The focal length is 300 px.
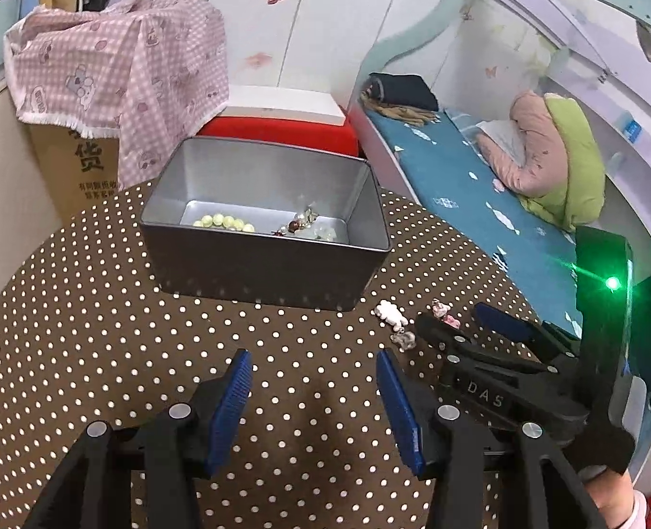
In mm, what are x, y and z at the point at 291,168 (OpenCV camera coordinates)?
(-25, -74, 219)

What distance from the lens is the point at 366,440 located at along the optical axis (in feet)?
0.526

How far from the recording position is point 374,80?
1.156m

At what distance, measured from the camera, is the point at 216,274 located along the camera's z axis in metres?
0.167

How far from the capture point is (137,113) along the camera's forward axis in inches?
20.81

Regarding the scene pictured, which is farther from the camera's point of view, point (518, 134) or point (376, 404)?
point (518, 134)

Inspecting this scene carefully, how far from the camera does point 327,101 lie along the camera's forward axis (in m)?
1.264

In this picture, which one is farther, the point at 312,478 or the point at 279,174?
the point at 279,174

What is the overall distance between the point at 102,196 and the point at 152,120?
379 millimetres

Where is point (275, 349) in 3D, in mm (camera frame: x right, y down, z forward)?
(-32, 55, 184)

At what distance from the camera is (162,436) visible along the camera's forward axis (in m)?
0.058

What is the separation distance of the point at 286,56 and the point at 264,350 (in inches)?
56.87

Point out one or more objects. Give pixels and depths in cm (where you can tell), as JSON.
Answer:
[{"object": "metal tin", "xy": [263, 251], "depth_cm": 15.4}, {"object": "pale green bead bracelet", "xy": [224, 222]}]

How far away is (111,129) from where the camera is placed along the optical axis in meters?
0.537

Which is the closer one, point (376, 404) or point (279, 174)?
point (376, 404)

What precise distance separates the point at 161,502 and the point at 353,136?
135.2cm

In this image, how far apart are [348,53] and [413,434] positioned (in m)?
1.562

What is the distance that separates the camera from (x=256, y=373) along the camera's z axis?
0.561 feet
